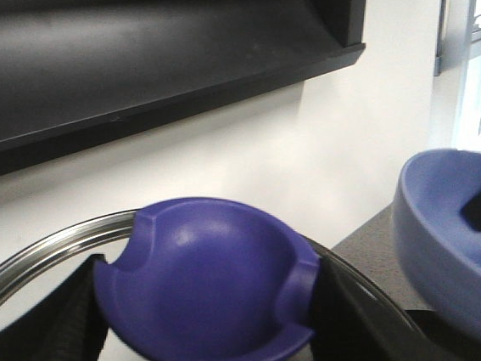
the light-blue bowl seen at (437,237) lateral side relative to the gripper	Right
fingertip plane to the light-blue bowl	120 millimeters
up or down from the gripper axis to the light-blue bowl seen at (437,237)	Down
